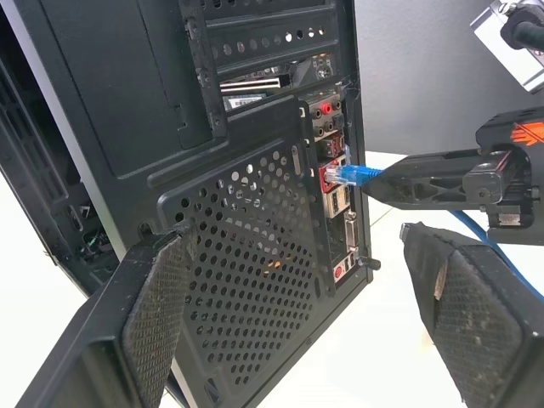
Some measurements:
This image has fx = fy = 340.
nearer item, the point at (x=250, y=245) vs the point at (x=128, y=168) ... The point at (x=128, y=168).
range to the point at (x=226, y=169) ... 17.3 cm.
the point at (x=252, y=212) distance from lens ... 19.1 cm.
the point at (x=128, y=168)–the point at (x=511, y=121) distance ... 16.1 cm.
